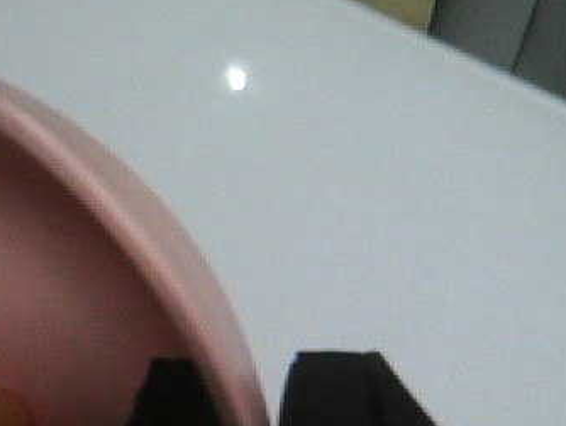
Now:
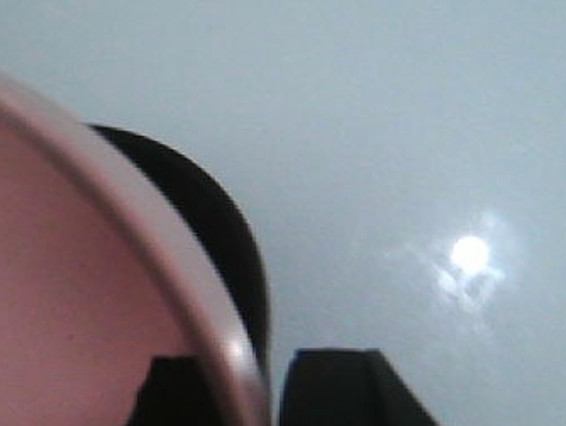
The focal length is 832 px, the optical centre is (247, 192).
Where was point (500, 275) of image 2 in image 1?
out of view
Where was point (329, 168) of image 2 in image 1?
out of view
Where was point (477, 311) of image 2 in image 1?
out of view
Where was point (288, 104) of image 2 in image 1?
out of view
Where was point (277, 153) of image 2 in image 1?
out of view
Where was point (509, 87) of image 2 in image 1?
out of view
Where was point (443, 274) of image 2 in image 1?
out of view
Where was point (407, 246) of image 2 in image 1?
out of view
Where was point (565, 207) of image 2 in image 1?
out of view
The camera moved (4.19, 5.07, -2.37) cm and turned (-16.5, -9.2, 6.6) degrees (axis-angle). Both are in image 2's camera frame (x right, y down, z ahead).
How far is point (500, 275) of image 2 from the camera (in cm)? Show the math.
Match in image 1: out of view, so can't triangulate
Depth ≈ 34.8 cm
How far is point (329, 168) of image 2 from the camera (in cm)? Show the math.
Match in image 1: out of view, so can't triangulate
Depth ≈ 38.5 cm
